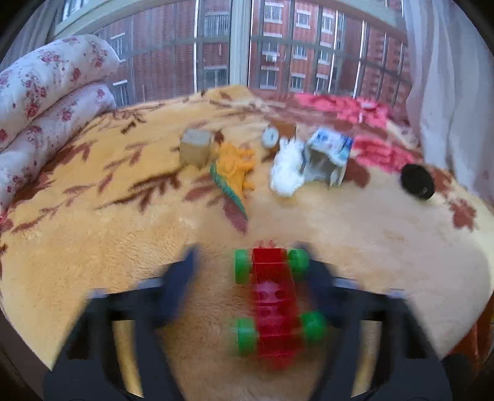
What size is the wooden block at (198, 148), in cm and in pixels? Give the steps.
Actual size ≈ 3.9 cm
Endpoints: (179, 145), (211, 150)
Size in pixels = sqrt((211 - 179)^2 + (150 - 145)^2) = 32 px
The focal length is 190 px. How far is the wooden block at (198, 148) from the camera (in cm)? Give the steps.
Depth = focal length * actual size / size in pixels = 190 * 3.9 / 32 = 23.2 cm
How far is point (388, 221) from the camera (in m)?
0.162
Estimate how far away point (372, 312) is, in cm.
5.7
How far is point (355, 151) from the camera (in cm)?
30.3
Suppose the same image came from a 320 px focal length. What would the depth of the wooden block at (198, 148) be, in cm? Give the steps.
Depth = focal length * actual size / size in pixels = 320 * 3.9 / 32 = 39.0 cm
